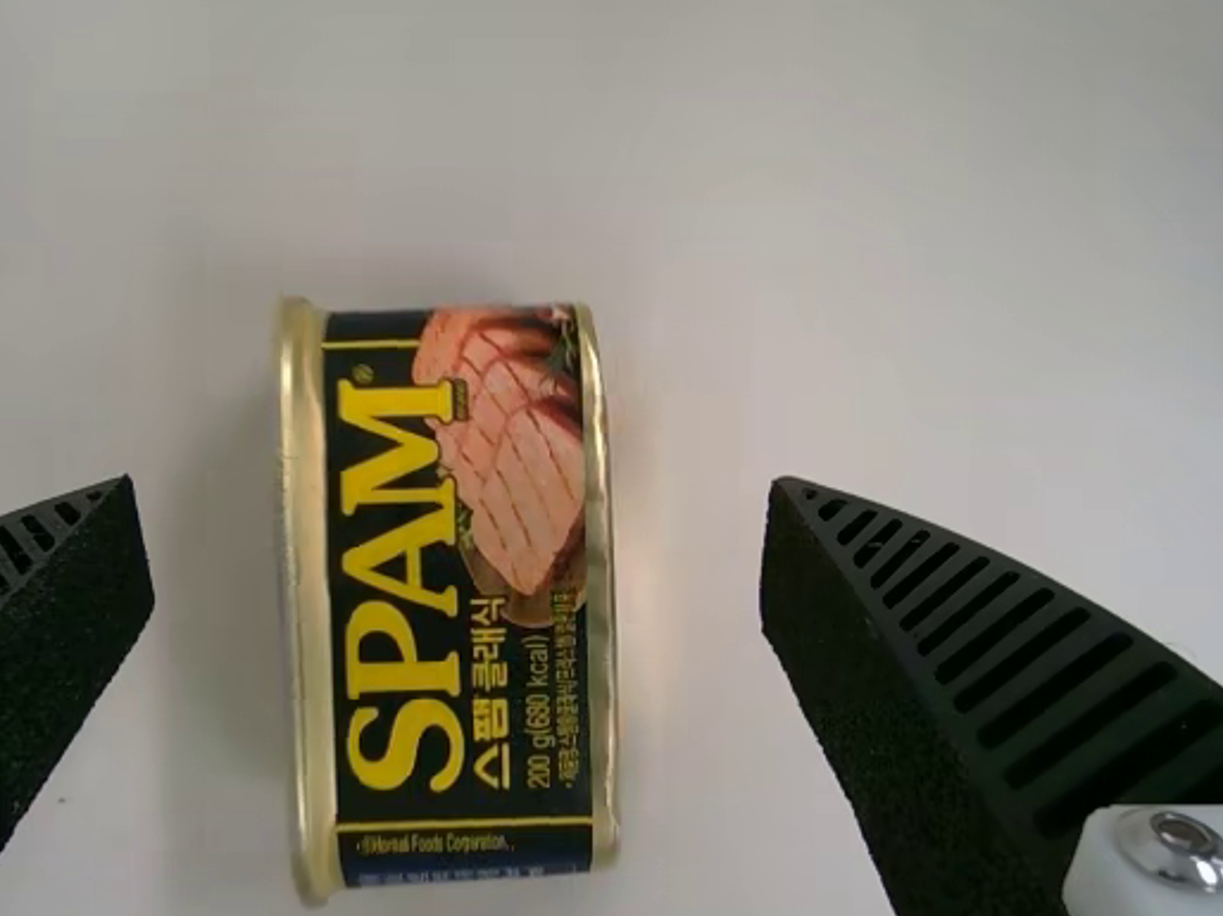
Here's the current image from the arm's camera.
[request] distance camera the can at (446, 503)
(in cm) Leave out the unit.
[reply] 14.1
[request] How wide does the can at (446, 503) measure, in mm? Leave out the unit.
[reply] 50
